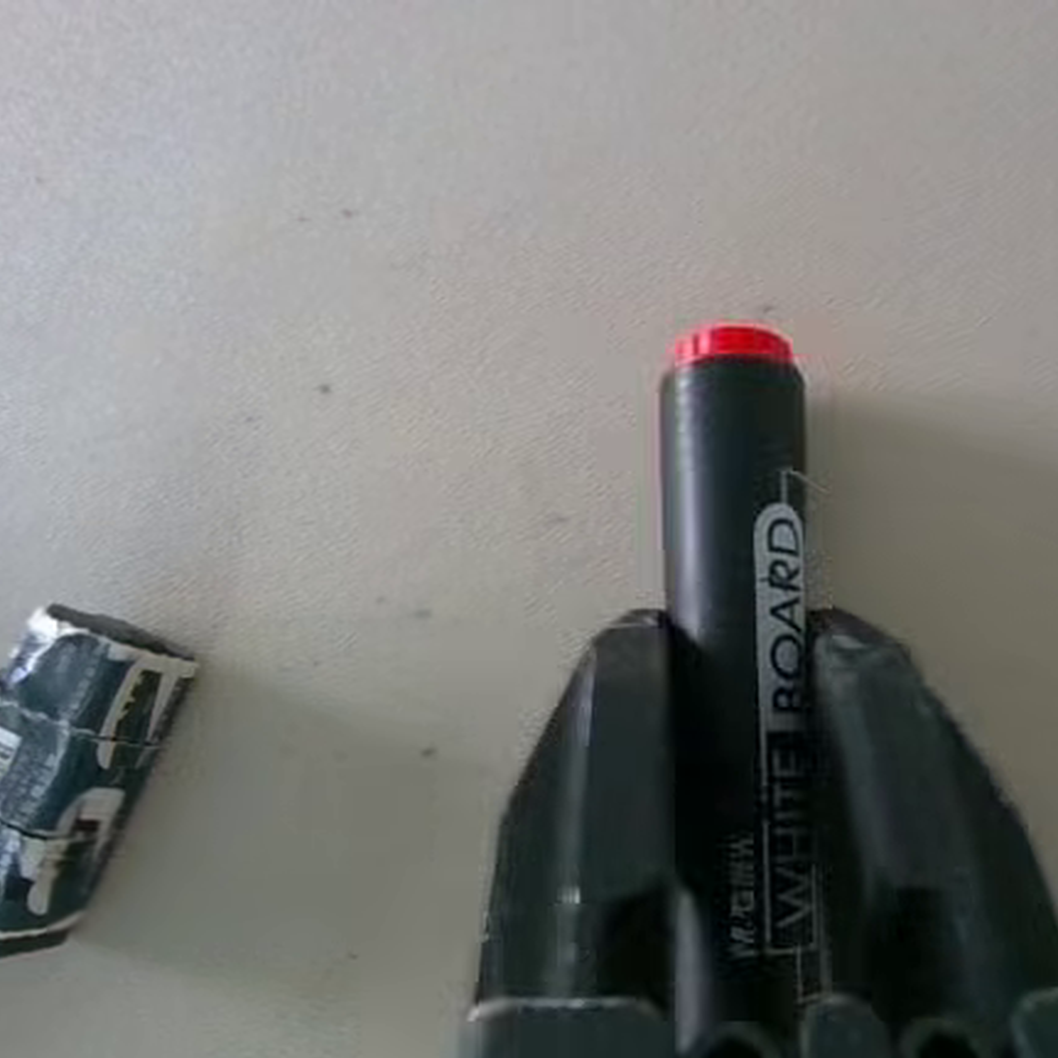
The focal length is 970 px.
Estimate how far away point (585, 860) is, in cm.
7.8
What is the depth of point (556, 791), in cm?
8.7
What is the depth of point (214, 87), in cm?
16.1
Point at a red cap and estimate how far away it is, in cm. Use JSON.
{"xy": [749, 342], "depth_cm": 11.4}
